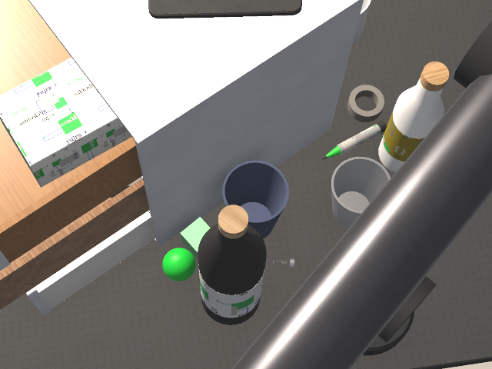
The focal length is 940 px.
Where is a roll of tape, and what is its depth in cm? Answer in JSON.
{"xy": [367, 93], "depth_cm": 130.9}
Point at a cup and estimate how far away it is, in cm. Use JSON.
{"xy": [356, 187], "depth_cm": 125.1}
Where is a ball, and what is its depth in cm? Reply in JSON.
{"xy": [179, 264], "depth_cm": 118.0}
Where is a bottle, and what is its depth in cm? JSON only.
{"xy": [413, 116], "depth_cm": 113.5}
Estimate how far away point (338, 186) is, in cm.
122.8
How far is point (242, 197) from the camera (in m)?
1.231
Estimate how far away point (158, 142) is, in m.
0.951
